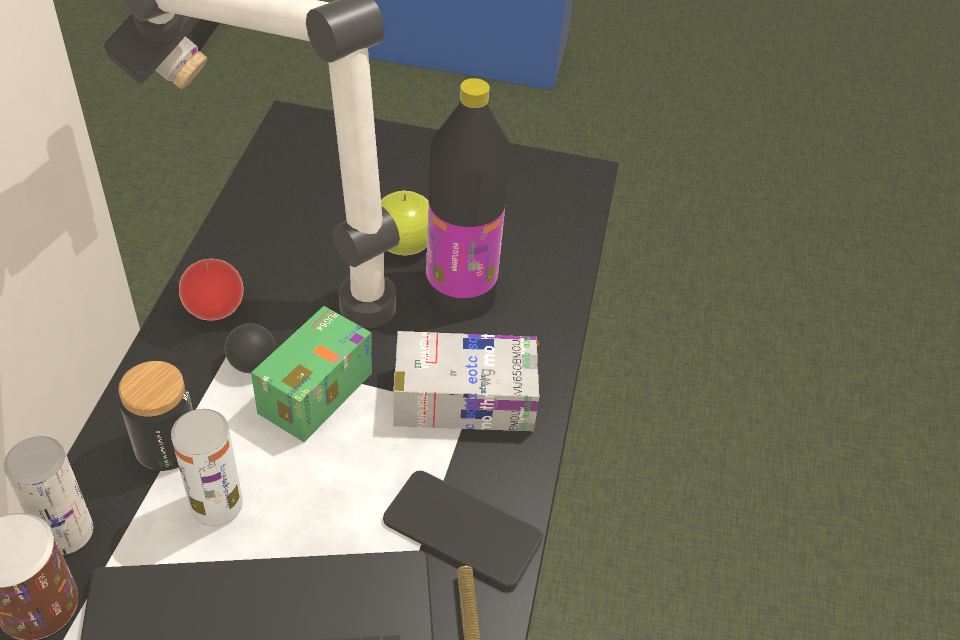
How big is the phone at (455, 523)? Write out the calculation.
True span: about 15.4 cm
Opposite edges: (398, 493), (529, 562)
Apparent span = sqrt((529 - 398)^2 + (562 - 493)^2) = 148 px
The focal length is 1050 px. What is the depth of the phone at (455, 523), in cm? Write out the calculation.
Depth = focal length * true span / apparent span = 1050 * 15.4 / 148 = 109.3 cm
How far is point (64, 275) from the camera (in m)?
1.723
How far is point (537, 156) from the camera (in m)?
1.512
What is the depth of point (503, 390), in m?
1.136
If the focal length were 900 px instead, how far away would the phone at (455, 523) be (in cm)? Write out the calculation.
Depth = focal length * true span / apparent span = 900 * 15.4 / 148 = 93.6 cm
